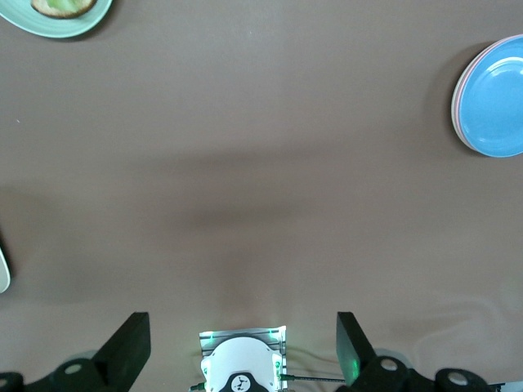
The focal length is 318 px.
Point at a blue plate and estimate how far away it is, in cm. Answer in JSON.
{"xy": [500, 97], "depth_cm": 56.0}
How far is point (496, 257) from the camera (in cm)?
69.7
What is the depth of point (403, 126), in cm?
57.4
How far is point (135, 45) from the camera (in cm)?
49.1
